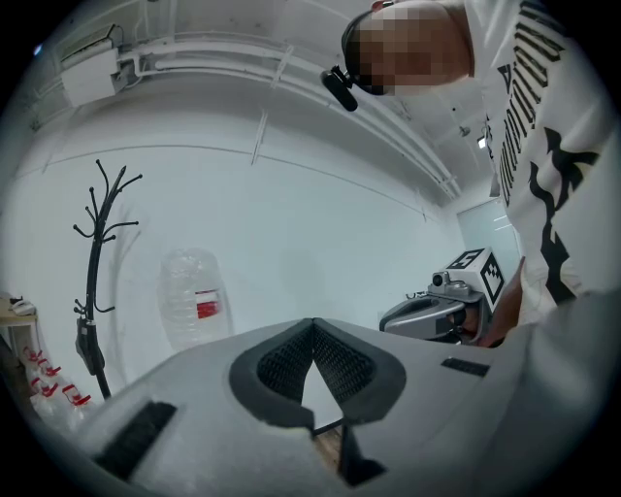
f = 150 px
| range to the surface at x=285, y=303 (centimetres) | 80.7 |
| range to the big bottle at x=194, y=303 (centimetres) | 43.5 |
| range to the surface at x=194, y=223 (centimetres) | 69.0 |
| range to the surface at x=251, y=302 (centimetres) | 73.5 |
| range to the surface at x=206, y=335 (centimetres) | 43.8 |
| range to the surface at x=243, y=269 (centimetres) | 75.4 |
